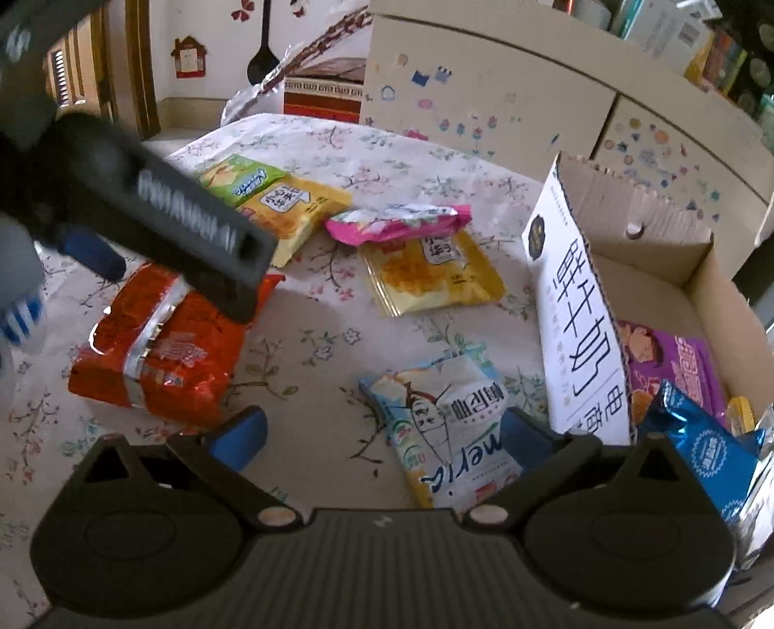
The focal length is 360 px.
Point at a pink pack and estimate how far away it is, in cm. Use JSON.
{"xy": [396, 221], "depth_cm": 19.2}
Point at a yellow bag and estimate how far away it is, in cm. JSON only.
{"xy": [423, 274], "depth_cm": 20.5}
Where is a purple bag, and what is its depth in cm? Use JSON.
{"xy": [657, 354], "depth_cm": 15.7}
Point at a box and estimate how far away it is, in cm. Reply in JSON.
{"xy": [611, 252], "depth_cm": 25.4}
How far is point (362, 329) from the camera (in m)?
0.188
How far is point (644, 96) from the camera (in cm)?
22.6
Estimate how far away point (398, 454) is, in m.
0.143
